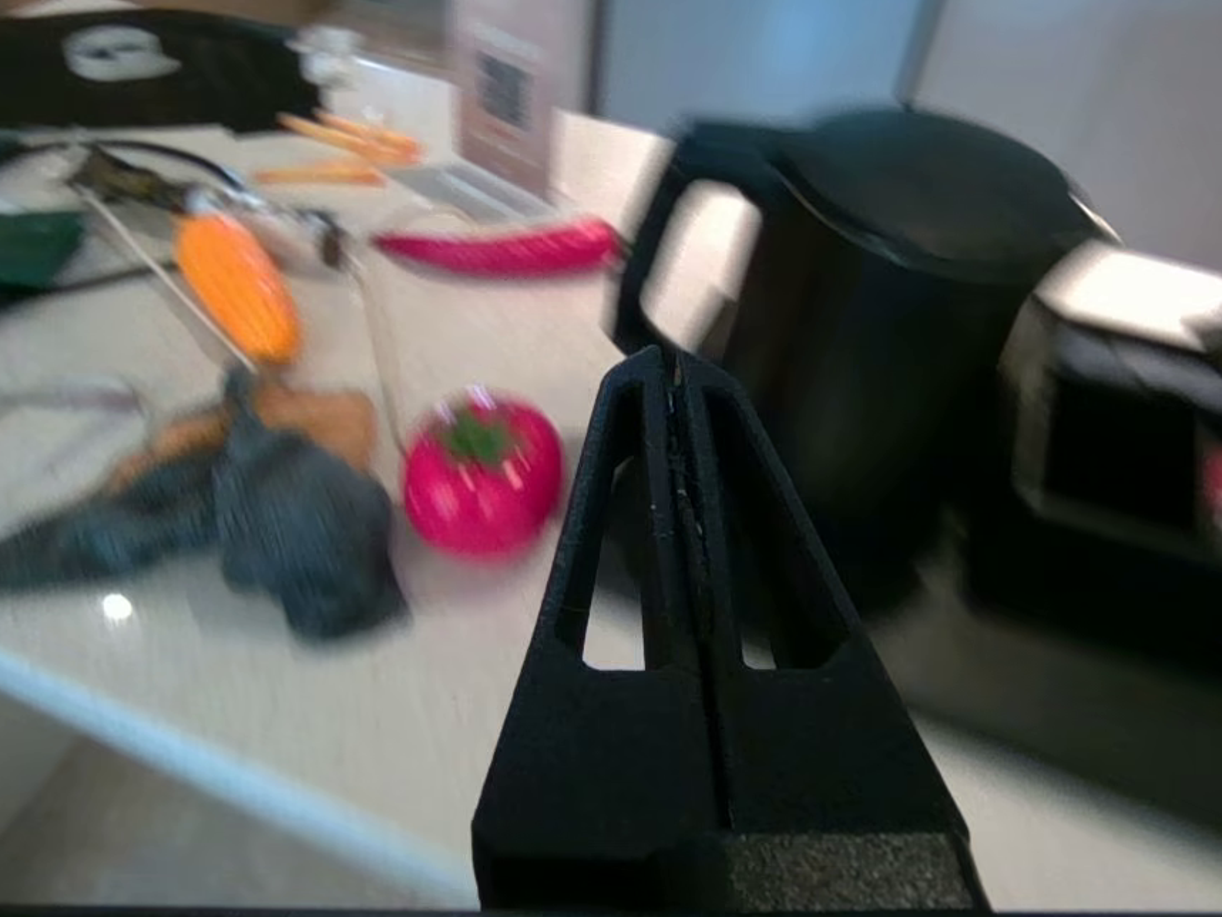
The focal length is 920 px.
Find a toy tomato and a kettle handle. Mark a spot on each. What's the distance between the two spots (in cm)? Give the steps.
Toy tomato: at (483, 462), depth: about 41.1 cm
Kettle handle: at (718, 155), depth: about 38.4 cm
Difference across the image: about 16.3 cm
Depth difference = 41.1 - 38.4 = 2.7 cm
Distance = sqrt(difference across the image^2 + depth difference^2) = sqrt(16.3^2 + 2.7^2) = 16.5 cm
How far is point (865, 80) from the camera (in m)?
1.850
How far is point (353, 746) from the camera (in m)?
0.378
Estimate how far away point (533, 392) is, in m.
0.539
